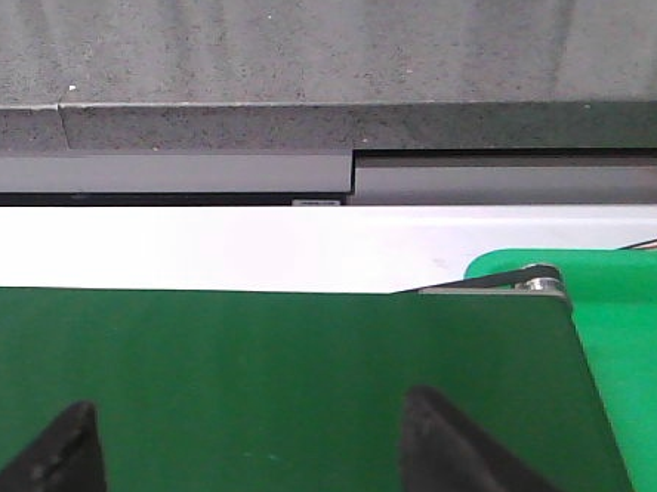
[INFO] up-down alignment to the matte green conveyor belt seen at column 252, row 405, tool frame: 12.1 cm down
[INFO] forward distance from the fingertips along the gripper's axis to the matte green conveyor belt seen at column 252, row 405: 20.3 cm
